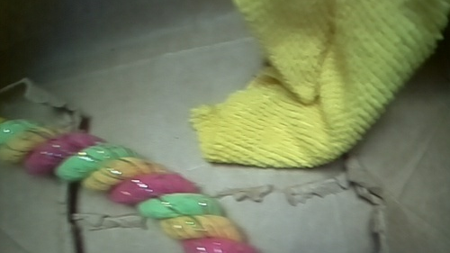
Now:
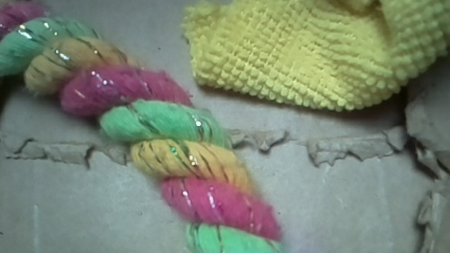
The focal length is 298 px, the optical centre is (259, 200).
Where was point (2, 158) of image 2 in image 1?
[88, 231]
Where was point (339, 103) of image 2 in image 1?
[303, 164]
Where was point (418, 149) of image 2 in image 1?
[357, 187]
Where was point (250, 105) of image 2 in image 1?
[245, 170]
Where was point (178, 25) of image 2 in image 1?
[187, 119]
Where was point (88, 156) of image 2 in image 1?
[145, 221]
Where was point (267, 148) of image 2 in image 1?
[259, 198]
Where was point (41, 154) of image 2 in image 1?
[114, 224]
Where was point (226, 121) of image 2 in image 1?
[229, 183]
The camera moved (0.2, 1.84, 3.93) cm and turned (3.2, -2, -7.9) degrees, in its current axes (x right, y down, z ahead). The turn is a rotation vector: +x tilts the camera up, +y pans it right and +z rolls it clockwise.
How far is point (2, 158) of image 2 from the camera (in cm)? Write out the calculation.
Match in image 1: (88, 231)
Lens distortion: too large to triangulate
Estimated depth ≈ 6.8 cm
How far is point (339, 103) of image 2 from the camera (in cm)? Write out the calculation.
Match in image 1: (303, 164)
Lens distortion: small
Without the rotation = (303, 164) rotated by (-3.2, 2, 7.9) degrees = (317, 188)
Disparity in y = 188 - 103 = 85 px
Pixels from centre = 188 - 200 = -12 px
Depth = (focal length * move down - pixels from centre * move ahead) / disparity = (298 * 1.84 - (-12) * 3.93) / 85 = (548.32 - (-47.16)) / 85 = 595.48 / 85 = 7.0 cm
